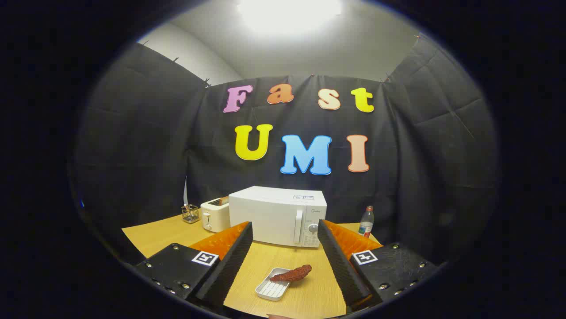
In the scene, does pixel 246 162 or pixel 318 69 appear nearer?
pixel 246 162

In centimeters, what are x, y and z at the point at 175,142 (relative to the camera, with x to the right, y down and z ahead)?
(-95.1, -21.5, 94.0)

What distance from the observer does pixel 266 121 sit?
1.071 m

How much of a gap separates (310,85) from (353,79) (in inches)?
17.24

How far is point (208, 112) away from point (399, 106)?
1.628m

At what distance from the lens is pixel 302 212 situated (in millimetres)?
499

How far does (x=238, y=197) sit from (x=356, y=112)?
1054 mm

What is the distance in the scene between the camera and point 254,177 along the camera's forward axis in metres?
1.029

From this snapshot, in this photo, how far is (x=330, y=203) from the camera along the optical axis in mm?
925

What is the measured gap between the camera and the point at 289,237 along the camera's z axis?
1.679 feet

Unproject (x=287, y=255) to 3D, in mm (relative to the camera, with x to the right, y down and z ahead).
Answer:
(-3, 399, 459)

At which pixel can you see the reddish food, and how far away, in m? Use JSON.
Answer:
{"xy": [291, 274], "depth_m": 0.281}

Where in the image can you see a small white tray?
[273, 289]

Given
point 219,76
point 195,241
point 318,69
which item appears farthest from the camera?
point 318,69

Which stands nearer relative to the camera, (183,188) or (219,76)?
(183,188)

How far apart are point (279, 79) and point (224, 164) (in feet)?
3.292

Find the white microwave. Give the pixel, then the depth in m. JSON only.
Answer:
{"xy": [278, 215], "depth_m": 0.516}

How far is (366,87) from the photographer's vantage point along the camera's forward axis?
3.218 ft

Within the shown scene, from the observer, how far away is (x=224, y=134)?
3.630 feet

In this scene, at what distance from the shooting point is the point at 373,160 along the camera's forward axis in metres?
0.907
